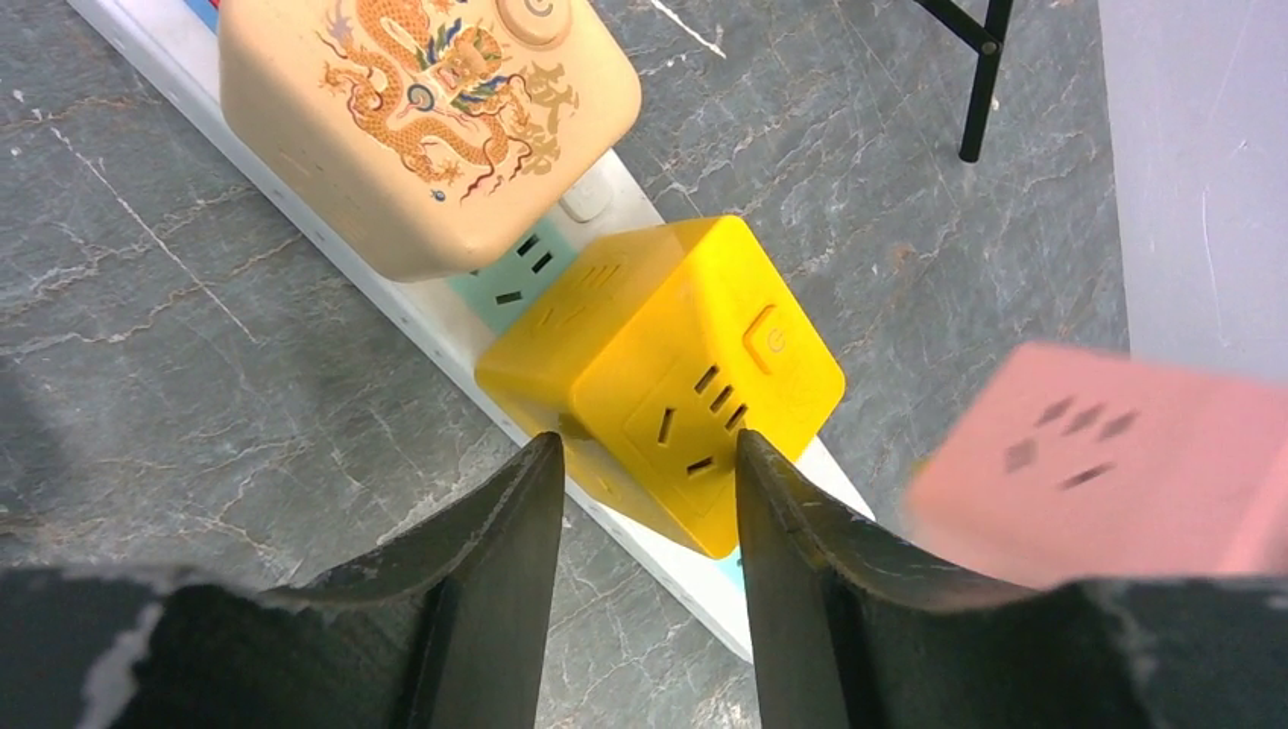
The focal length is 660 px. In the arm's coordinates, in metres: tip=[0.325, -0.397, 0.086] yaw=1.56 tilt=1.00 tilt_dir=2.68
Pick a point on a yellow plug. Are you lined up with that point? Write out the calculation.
Yellow plug: at (670, 381)
Spot straight below the gripper: (645, 448)
Offset right in the picture ≈ -0.002 m
Offset up in the picture ≈ 0.016 m
Picture right, in the arm's axes = (cos(yaw), sin(yaw)) = (cos(1.56), sin(1.56)) = (0.011, 1.000)
Picture up, in the arm's axes = (-sin(yaw), cos(yaw)) = (-1.000, 0.011)
Move = offset right × picture right + offset up × picture up = -0.002 × (0.011, 1.000) + 0.016 × (-1.000, 0.011) = (-0.016, -0.002) m
Goal = tip + move = (0.325, -0.397) + (-0.016, -0.002) = (0.309, -0.399) m
Distance to move = √((-0.016)² + (-0.002)²) = 0.016 m
Lined up (within 0.02 m)? 0.016 < 0.02, so yes
